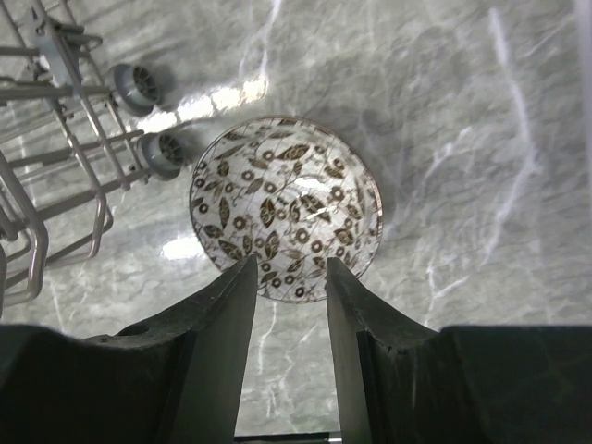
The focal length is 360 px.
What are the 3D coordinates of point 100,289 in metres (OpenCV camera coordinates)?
(-0.194, 0.066, 0.345)

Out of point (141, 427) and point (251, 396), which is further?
point (251, 396)

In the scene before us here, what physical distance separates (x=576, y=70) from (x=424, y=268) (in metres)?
0.15

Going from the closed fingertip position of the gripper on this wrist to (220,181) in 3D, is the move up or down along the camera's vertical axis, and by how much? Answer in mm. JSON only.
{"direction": "up", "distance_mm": 44}

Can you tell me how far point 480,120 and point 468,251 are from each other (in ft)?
0.30

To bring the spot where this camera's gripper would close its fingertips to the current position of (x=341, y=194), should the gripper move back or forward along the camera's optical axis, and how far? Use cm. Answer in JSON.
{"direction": "forward", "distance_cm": 9.7}

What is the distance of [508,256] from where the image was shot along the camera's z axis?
0.831ft

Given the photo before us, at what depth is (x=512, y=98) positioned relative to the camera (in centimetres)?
21.9

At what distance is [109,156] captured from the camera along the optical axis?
0.668 ft

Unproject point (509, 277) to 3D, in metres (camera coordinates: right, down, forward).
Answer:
(0.148, 0.041, 0.258)

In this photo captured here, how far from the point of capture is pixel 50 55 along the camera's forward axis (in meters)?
0.18

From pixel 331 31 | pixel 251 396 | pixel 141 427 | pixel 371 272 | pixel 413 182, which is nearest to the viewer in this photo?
pixel 141 427

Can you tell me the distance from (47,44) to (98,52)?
0.09 m

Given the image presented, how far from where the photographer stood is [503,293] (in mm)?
264

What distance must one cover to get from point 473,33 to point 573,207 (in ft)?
0.42

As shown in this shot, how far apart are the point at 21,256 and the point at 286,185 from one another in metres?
0.28

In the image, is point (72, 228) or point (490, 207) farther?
point (72, 228)

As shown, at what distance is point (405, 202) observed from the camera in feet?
0.84

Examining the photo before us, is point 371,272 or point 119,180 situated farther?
point 371,272

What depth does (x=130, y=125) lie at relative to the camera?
0.908 ft

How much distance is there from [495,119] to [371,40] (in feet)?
0.30

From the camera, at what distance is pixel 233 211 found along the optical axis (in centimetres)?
25.5

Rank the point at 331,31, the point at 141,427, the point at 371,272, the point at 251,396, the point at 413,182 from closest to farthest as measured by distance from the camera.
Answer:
the point at 141,427 → the point at 331,31 → the point at 413,182 → the point at 371,272 → the point at 251,396

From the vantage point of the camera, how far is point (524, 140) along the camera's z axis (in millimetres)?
225

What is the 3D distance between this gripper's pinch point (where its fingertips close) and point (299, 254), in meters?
0.11

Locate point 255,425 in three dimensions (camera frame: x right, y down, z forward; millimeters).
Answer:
(-48, 209, 367)

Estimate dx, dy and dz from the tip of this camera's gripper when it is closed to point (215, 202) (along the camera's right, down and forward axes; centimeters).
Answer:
(-5.3, -3.0, 9.0)
